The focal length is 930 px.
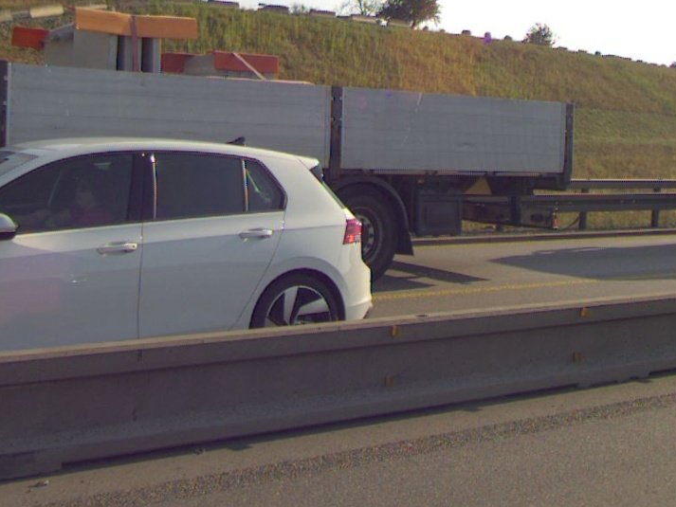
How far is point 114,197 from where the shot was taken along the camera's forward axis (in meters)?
6.78

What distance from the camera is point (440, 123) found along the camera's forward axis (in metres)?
10.2

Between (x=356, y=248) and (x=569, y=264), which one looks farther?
(x=569, y=264)

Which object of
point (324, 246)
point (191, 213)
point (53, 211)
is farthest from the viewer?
point (324, 246)

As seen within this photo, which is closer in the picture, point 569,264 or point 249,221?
point 249,221

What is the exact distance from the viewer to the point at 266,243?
5752 mm

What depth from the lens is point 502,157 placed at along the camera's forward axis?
35.5 ft

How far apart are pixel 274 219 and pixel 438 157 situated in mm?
4653

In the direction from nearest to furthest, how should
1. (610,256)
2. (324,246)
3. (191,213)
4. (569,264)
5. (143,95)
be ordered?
(191,213)
(324,246)
(143,95)
(569,264)
(610,256)

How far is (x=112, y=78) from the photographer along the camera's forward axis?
7.97 meters

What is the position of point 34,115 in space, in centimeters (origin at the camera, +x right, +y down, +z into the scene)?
(-256, -111, 764)

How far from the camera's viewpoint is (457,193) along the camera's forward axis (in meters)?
12.7

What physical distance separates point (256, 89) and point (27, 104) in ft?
7.23

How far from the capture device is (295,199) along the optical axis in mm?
6023

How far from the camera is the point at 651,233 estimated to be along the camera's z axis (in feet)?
52.3

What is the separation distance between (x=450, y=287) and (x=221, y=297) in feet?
14.1

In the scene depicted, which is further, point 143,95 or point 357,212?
point 143,95

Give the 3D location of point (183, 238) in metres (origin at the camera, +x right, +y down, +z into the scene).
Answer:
(-0.90, -0.08, 5.40)

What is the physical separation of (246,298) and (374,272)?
982 mm

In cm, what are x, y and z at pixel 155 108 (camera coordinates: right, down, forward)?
(-165, -125, 824)

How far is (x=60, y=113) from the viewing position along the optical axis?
7.75 meters

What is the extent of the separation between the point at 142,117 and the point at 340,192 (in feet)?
9.06

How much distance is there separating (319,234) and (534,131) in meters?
5.67
